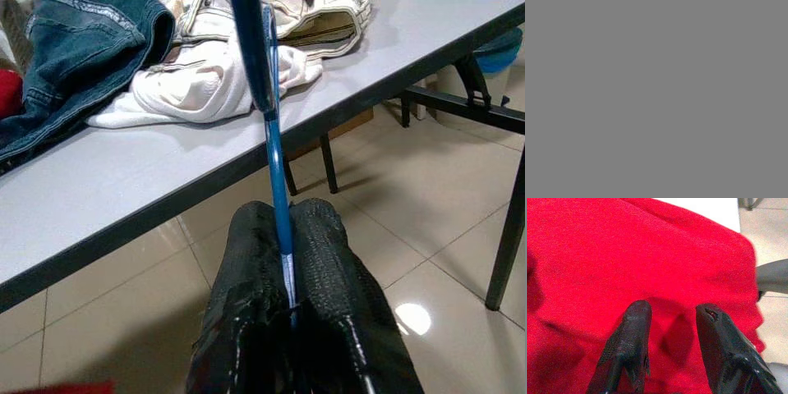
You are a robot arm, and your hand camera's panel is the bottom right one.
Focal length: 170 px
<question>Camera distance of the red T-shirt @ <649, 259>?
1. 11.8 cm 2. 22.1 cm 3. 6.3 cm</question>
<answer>1</answer>
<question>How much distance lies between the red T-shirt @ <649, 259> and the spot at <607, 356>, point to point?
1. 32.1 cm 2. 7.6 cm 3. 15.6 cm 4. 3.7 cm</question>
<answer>2</answer>
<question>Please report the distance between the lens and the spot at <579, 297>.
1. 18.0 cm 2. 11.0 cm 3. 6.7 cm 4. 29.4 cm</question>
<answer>2</answer>
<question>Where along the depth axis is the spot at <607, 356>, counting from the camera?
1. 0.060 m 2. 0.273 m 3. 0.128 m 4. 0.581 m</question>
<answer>1</answer>
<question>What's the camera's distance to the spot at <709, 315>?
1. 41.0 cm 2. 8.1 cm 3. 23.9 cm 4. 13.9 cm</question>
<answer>2</answer>
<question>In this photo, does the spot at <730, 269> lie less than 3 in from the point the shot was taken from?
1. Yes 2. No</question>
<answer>2</answer>
